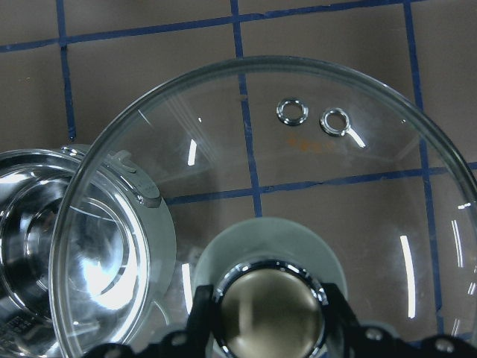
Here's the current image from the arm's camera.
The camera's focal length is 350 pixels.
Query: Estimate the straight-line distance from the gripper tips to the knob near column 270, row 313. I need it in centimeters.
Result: 2.5
